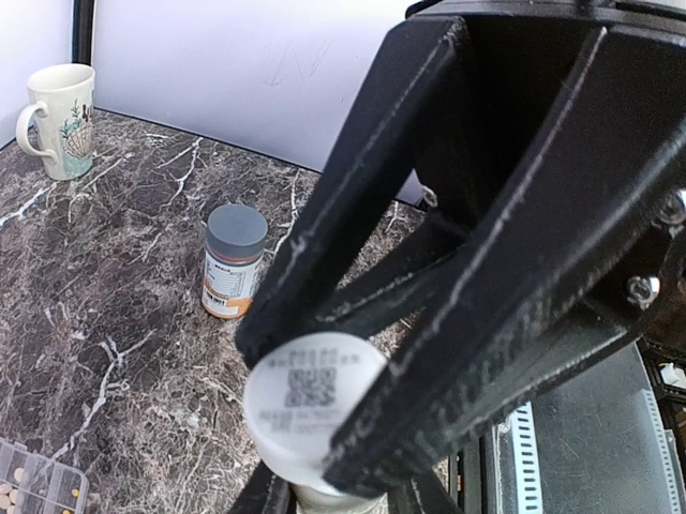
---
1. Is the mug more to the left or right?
Left
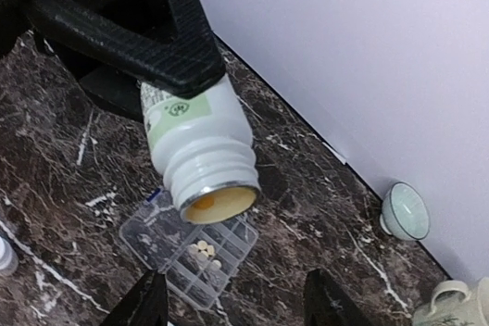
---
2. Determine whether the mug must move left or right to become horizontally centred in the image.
Left
